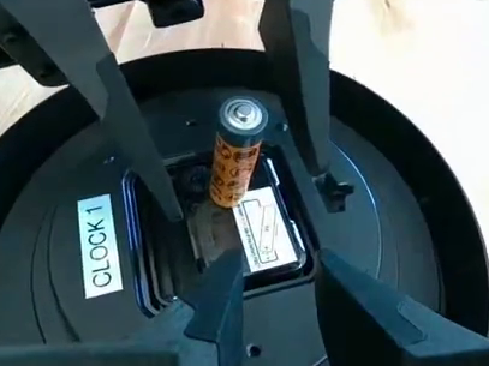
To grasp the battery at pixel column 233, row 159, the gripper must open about 1.4 cm.
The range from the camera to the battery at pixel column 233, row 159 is 12.3 cm.
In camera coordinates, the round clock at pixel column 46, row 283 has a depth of 13.9 cm.
